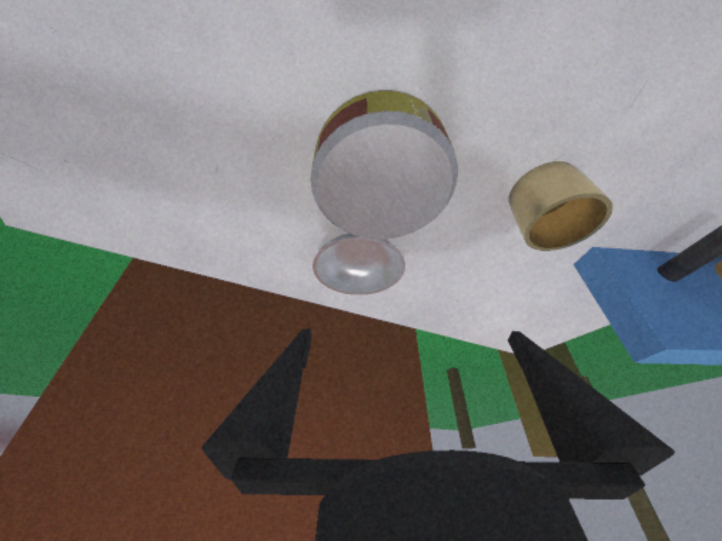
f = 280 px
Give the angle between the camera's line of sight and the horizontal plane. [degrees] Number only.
38
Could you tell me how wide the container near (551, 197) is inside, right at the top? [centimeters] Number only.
4.4
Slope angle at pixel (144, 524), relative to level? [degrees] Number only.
90
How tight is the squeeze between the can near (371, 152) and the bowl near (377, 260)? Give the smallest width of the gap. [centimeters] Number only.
0.8
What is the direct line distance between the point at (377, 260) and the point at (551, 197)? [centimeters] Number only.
14.0
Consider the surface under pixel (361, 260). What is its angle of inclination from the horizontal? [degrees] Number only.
1
